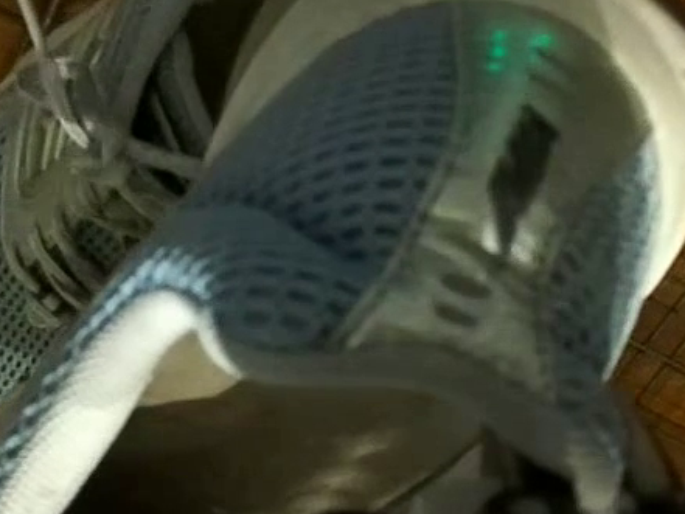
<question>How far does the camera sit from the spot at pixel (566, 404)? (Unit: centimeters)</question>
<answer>Approximately 14.0 centimeters.</answer>
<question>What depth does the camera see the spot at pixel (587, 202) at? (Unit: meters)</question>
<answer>Approximately 0.152 meters.</answer>
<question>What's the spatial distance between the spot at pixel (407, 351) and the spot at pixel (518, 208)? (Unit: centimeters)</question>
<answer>Approximately 2.6 centimeters.</answer>
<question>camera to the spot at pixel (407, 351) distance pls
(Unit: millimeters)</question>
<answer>Approximately 132 millimeters.</answer>
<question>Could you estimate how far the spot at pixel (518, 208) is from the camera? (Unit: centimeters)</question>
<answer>Approximately 14.5 centimeters.</answer>
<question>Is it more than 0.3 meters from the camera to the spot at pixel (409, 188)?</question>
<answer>Nope.</answer>
